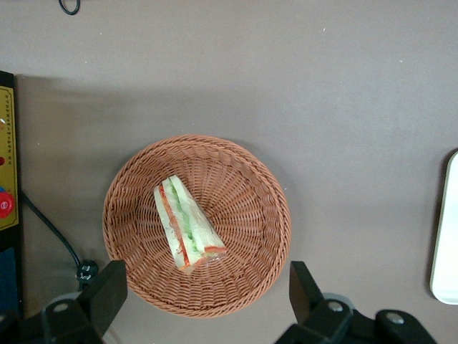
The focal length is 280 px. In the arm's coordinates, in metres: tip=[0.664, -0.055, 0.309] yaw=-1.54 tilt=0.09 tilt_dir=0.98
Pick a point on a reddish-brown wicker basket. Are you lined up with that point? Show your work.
Reddish-brown wicker basket: at (247, 244)
Where the gripper would land: (235, 187)
Gap right in the picture ≈ 0.020 m
Gap up in the picture ≈ -0.096 m
Picture right, in the arm's axes = (cos(yaw), sin(yaw)) = (cos(-1.54), sin(-1.54)) = (0.031, -1.000)
Picture up, in the arm's axes = (-sin(yaw), cos(yaw)) = (1.000, 0.031)
Move = gap right * picture right + gap up * picture up = 0.020 * (0.031, -1.000) + (-0.096) * (1.000, 0.031) = (-0.095, -0.023) m
New position = tip + move = (0.664, -0.055) + (-0.095, -0.023) = (0.569, -0.078) m
Distance to move = sqrt((-0.095)^2 + (-0.023)^2) = 0.098 m
Lined up (within 0.02 m)? 0.098 >= 0.02, so no
